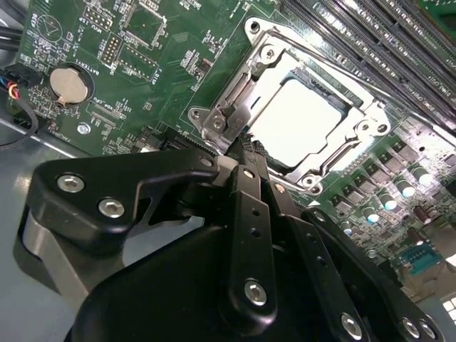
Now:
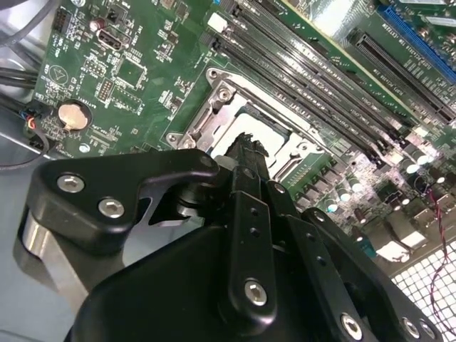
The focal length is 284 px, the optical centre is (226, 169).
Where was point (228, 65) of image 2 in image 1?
[275, 13]
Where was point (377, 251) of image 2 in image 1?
[447, 259]
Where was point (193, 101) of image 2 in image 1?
[225, 65]
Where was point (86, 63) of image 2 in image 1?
[86, 12]
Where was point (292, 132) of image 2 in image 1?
[352, 106]
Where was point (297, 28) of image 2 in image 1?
out of view
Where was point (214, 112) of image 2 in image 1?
[254, 79]
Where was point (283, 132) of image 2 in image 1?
[340, 107]
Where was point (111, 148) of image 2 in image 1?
[117, 129]
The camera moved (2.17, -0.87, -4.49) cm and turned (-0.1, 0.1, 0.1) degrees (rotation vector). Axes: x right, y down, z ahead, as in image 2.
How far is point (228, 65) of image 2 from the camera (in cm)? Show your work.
In image 1: (275, 13)
Lens distortion: small
With the camera's turn undone = (275, 13) rotated by (0.1, -0.1, -0.1) degrees = (274, 12)
Disparity in y = 12 - 65 = -53 px
Pixels from centre = 12 - 169 = -157 px
Depth = (focal length · move down - pixels from centre · move ahead) / disparity = (284 · (-0.87) - (-157) · (-4.49)) / (-53) = (-247.08 - 704.93) / (-53) = -952.01 / (-53) = 18.0 cm
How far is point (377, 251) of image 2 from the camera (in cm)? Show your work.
In image 1: (447, 259)
Lens distortion: small
With the camera's turn undone = (447, 259) rotated by (0.1, -0.1, -0.1) degrees = (446, 258)
Disparity in x = 446 - 377 = 69 px
Pixels from centre = 446 - 226 = 220 px
Depth = (focal length · move right - pixels from centre · move ahead) / disparity = (284 · 2.17 - 220 · (-4.49)) / 69 = (616.28 - (-987.8)) / 69 = 1604.08 / 69 = 23.2 cm
